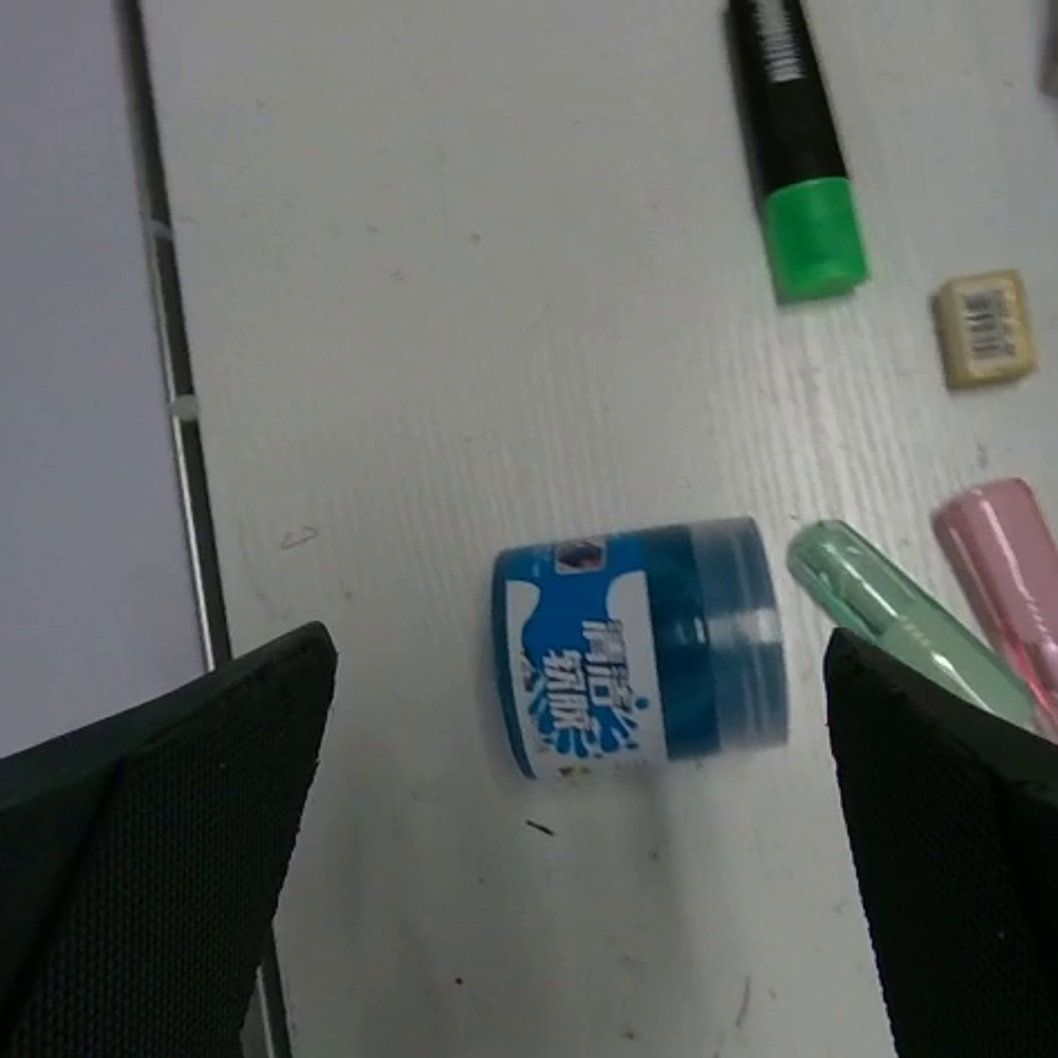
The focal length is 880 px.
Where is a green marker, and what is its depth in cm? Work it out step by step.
Pixel: (808, 202)
Edge pixels: (751, 154), (837, 137)
Apparent size = √((837 - 751)² + (154 - 137)²) = 88 px
Physical size ≈ 2.6 cm
Distance = focal length · physical size / apparent size = 880 · 2.6 / 88 = 26.0 cm
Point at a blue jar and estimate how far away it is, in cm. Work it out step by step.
Pixel: (639, 637)
Edge pixels: (497, 668), (779, 628)
Apparent size = √((779 - 497)² + (668 - 628)²) = 285 px
Physical size ≈ 7.1 cm
Distance = focal length · physical size / apparent size = 880 · 7.1 / 285 = 21.9 cm
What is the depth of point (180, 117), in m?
0.30
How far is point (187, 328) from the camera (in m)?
0.29
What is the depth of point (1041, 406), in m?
0.27
